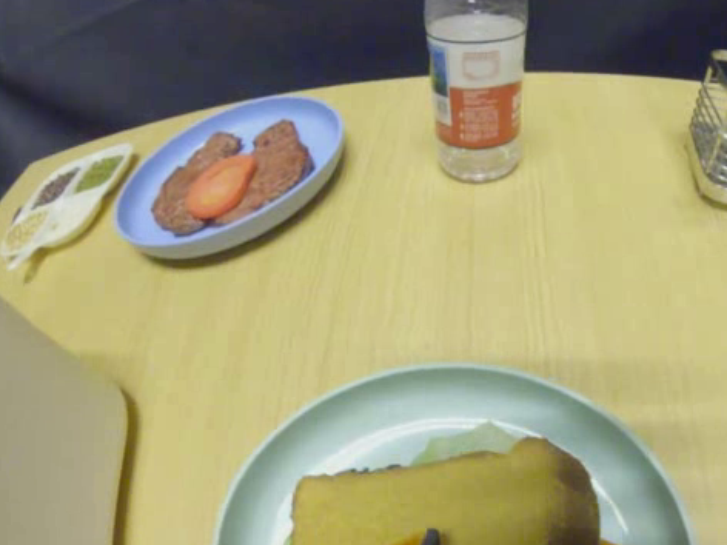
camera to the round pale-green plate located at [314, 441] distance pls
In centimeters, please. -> Depth: 22.0 centimeters.
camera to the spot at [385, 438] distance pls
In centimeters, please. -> Depth: 22.0 centimeters.
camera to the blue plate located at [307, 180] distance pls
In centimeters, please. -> Depth: 34.8 centimeters.
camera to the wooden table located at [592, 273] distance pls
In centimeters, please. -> Depth: 27.8 centimeters.
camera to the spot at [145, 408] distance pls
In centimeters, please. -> Depth: 27.5 centimeters.
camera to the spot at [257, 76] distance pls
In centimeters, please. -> Depth: 62.7 centimeters.
